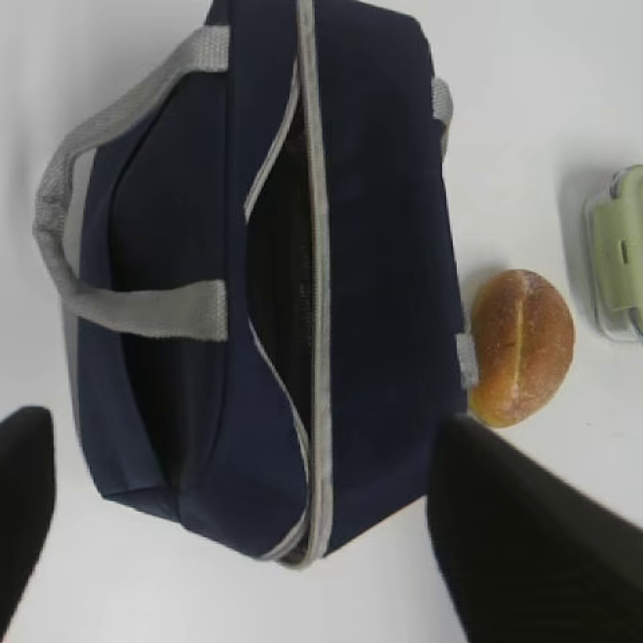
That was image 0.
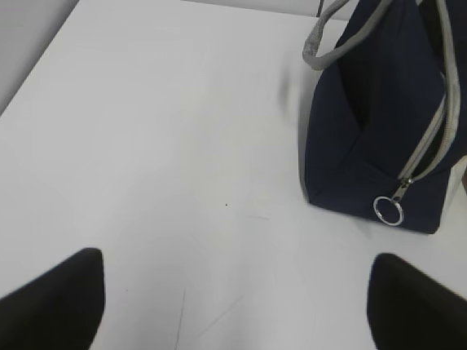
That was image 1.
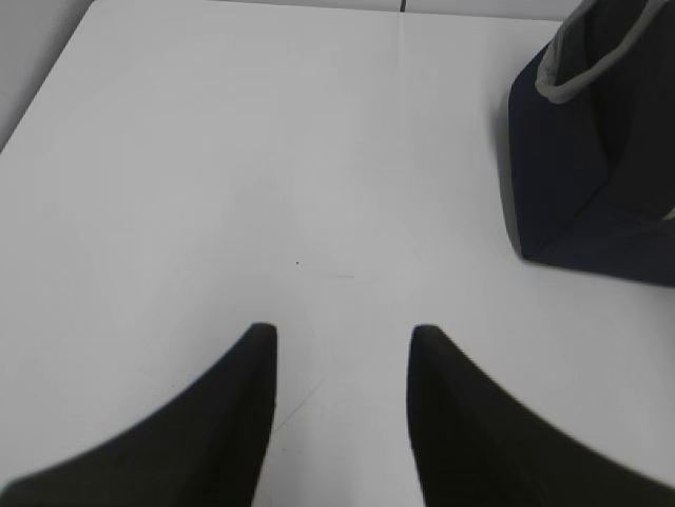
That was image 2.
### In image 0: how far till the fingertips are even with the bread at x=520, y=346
Looks like 11.8 inches.

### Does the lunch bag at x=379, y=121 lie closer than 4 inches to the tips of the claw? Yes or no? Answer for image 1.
No.

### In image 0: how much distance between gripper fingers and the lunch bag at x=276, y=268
Distance is 6.3 inches.

